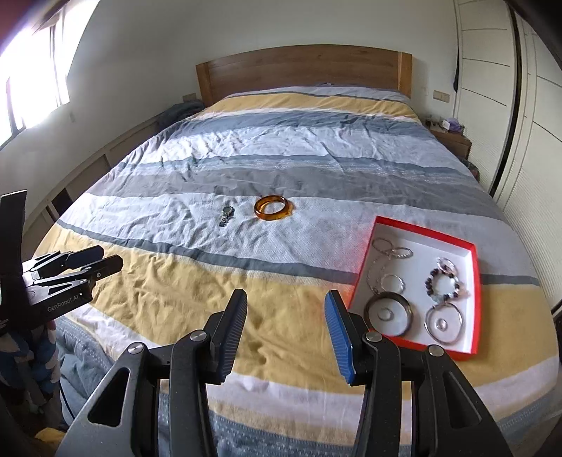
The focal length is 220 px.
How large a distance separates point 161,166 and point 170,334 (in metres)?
0.731

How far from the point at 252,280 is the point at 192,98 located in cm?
217.8

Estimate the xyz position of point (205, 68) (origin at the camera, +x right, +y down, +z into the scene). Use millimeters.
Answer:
(-730, -1552, 1407)

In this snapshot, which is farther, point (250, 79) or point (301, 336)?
point (250, 79)

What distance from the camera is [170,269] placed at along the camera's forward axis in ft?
1.180

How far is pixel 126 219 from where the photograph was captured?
496 mm

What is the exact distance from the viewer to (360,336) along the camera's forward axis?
0.256 ft

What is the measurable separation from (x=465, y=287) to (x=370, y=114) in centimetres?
115.4

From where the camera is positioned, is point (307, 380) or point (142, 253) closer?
point (307, 380)

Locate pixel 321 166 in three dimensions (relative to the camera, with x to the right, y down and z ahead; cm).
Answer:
(9.9, -20.5, 58.2)

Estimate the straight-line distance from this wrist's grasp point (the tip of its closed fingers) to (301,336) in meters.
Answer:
0.165

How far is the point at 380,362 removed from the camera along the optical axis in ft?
0.199

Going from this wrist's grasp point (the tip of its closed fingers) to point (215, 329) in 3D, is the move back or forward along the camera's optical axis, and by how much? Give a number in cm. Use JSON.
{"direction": "back", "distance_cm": 4.8}

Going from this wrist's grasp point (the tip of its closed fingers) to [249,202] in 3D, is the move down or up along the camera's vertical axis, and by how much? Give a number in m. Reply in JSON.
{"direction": "up", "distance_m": 0.122}

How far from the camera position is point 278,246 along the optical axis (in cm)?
38.2

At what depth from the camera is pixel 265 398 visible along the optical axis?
0.206m

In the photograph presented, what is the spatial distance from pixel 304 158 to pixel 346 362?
2.096ft

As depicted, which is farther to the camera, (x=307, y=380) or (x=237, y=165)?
(x=237, y=165)

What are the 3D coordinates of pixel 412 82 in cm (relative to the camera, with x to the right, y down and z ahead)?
(106.5, -131.9, 122.3)

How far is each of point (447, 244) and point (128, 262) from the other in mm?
643

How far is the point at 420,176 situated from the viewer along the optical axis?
525 mm

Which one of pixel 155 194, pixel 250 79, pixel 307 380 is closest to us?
pixel 307 380

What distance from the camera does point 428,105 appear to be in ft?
4.334

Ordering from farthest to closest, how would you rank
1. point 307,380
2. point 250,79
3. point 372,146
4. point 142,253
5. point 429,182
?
point 250,79 > point 372,146 > point 429,182 > point 142,253 > point 307,380

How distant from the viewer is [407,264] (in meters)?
0.324

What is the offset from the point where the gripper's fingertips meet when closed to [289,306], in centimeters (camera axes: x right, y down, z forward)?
(0.3, 5.9, 17.0)

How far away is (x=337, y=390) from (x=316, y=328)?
0.297 ft
